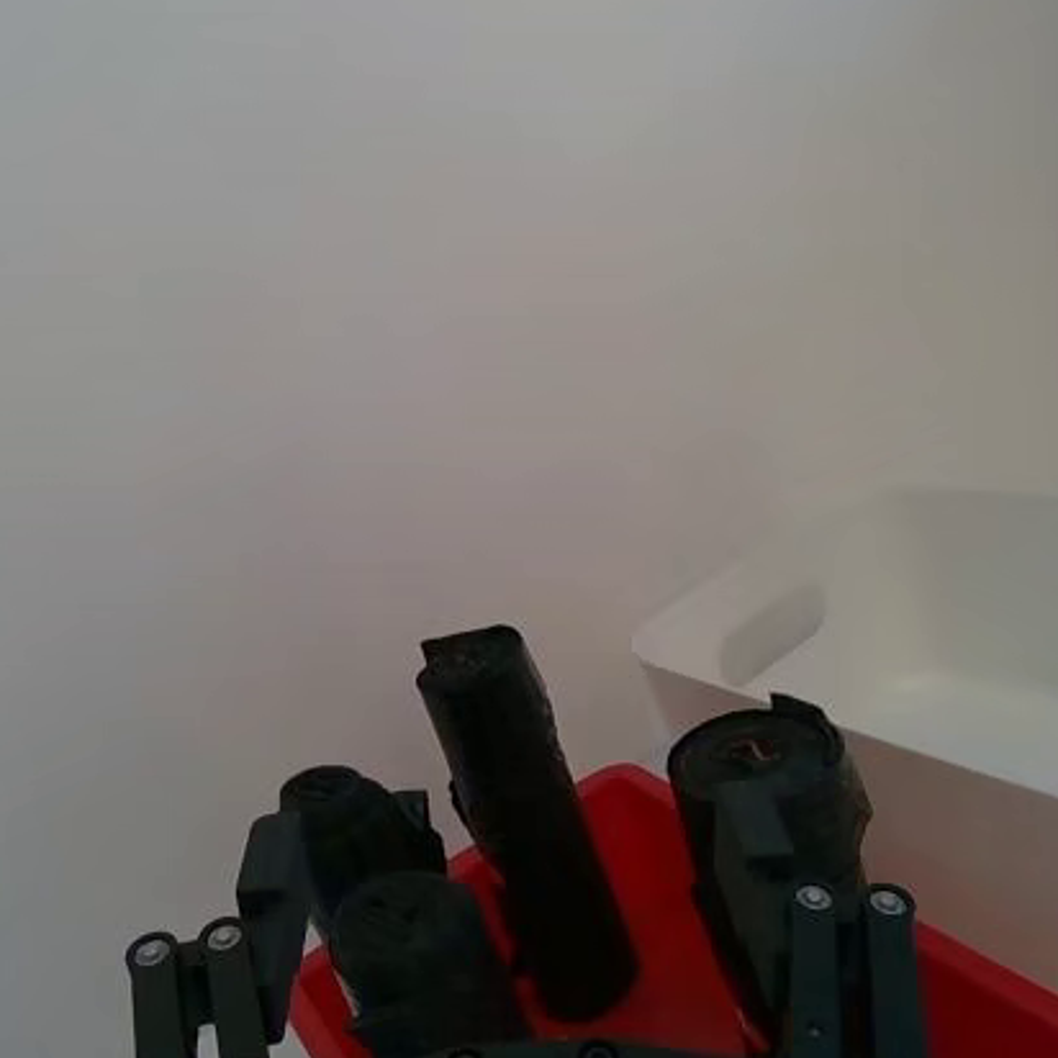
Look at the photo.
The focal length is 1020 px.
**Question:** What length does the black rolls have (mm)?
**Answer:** approximately 164 mm

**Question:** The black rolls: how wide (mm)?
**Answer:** approximately 44 mm

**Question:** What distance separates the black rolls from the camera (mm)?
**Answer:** approximately 379 mm

